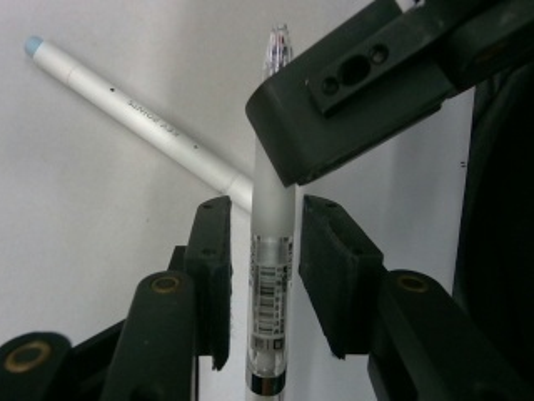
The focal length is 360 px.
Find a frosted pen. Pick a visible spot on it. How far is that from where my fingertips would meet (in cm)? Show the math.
Where the fingertips would meet: at (267, 224), depth ≈ 11.4 cm
Frosted pen: at (54, 60), depth ≈ 16.7 cm
Ahead = object depth - fingertip depth = 16.7 - 11.4 = 5.3 cm
Right of the fingertips ≈ -9.4 cm
Down from the fingertips ≈ -7.2 cm
Distance = √(ahead² + right² + down²) = √(5.3² + (-9.4)² + (-7.2)²) = 13.0 cm
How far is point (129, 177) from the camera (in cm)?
17.3
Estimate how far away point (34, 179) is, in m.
0.17
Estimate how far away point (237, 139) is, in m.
0.17
